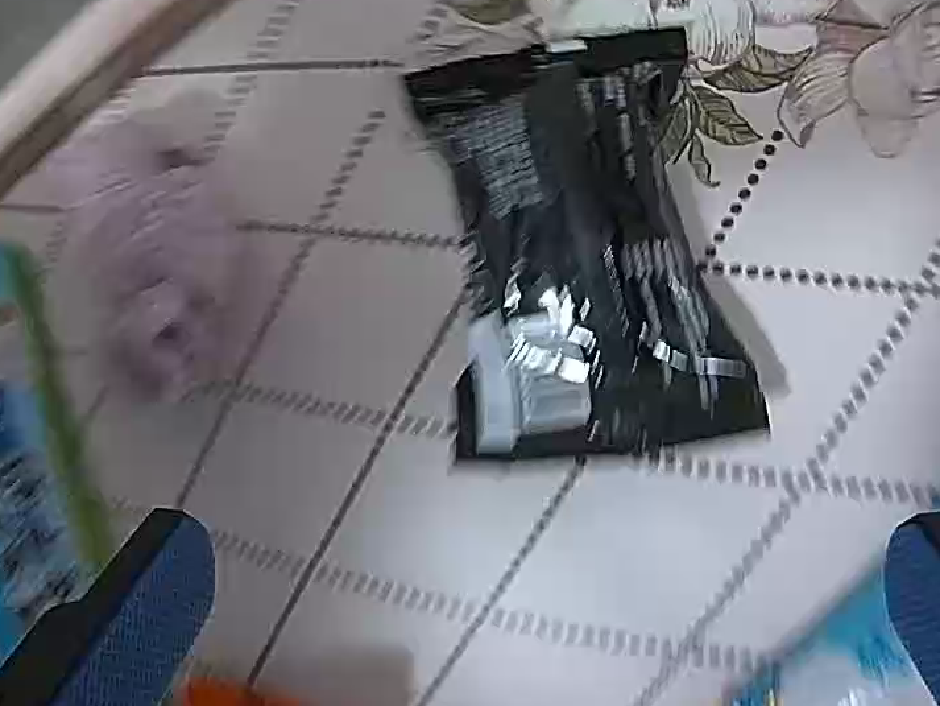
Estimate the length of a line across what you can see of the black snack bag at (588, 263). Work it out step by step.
Real span ≈ 11.2 cm
Edge pixels: (558, 45), (614, 451)
Span in the image = √((614 - 558)² + (451 - 45)²) = 410 px
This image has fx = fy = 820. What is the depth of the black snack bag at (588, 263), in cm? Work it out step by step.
Distance from the camera = focal length · real span / span in the image = 820 · 11.2 / 410 = 22.4 cm
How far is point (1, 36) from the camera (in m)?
0.648
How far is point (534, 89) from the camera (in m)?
0.213
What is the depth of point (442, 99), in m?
0.224
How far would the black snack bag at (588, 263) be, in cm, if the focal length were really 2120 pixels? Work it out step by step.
Distance from the camera = focal length · real span / span in the image = 2120 · 11.2 / 410 = 57.9 cm
